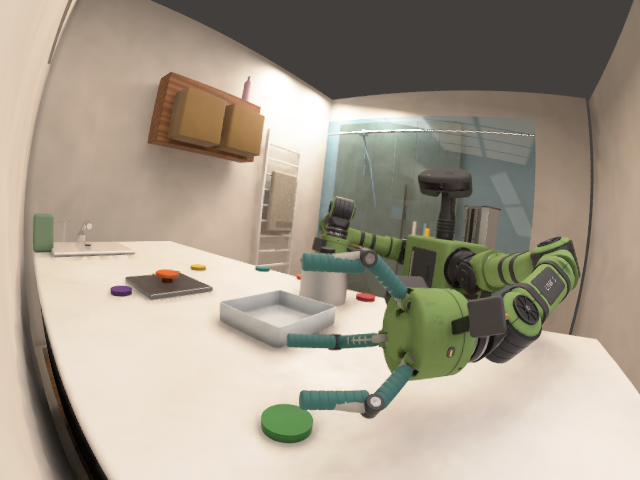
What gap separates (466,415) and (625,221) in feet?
7.305

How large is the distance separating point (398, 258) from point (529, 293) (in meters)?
0.840

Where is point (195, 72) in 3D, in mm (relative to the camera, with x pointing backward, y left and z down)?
(-2004, 1004, -1351)

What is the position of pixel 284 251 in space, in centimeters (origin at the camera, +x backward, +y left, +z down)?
(-326.6, 39.0, 12.6)

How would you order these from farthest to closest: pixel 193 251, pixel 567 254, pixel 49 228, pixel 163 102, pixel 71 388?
pixel 163 102 → pixel 193 251 → pixel 49 228 → pixel 567 254 → pixel 71 388

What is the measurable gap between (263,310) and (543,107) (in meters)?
3.242

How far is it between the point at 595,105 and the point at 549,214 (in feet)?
4.009

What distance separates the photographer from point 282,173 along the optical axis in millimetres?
2866

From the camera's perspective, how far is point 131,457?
15.4 cm

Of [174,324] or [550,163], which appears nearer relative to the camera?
[174,324]

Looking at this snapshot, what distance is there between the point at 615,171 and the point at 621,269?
2.585 ft

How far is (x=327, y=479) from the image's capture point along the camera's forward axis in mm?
176

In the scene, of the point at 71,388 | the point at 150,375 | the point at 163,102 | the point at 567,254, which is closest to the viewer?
the point at 71,388

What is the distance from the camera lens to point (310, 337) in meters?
0.279

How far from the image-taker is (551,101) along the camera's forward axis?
7.068 feet

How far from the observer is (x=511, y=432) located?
0.717 feet

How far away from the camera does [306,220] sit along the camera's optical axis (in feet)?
11.562

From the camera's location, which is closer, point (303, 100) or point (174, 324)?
point (174, 324)

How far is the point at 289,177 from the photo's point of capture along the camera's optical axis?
2.957 m

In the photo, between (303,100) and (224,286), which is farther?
(303,100)

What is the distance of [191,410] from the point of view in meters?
0.236

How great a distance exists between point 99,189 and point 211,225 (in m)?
1.018

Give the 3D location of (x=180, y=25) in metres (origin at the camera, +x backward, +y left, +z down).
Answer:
(-1.764, 1.109, -1.706)
